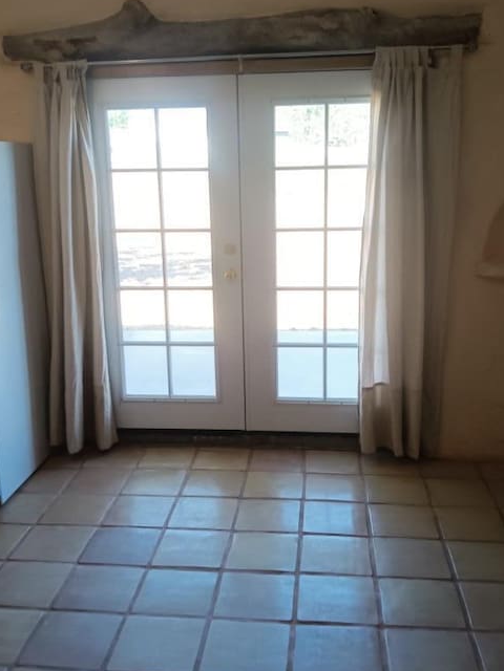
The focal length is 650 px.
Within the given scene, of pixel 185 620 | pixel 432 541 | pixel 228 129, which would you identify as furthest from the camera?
pixel 228 129

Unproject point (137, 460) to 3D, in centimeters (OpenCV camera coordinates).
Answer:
(-60, 65, 339)

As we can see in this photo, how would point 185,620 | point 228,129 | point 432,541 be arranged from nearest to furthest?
point 185,620
point 432,541
point 228,129

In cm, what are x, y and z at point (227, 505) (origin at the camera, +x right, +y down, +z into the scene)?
(-11, 77, 293)

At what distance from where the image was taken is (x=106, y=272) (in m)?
3.36

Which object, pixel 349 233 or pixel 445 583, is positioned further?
pixel 349 233

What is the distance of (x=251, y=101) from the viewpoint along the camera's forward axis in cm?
310

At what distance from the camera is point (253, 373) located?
3.47m

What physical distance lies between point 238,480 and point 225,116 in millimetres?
1777

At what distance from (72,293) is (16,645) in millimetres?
1627

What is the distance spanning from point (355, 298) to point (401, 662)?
5.73 ft

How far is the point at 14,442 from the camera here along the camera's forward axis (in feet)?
9.98

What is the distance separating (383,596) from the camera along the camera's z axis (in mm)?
2322

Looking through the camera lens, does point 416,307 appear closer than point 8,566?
No

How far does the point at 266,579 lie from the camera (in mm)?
2417

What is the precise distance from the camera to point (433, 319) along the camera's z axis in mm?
3137

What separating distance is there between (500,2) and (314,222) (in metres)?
1.26

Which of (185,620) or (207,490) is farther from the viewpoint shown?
(207,490)

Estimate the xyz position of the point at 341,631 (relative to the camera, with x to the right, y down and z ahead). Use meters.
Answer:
(0.29, 0.97, 2.15)

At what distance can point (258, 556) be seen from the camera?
8.40ft

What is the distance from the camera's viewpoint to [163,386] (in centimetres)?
355

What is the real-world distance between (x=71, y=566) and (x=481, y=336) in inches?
83.7

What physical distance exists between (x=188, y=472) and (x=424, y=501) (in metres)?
1.14
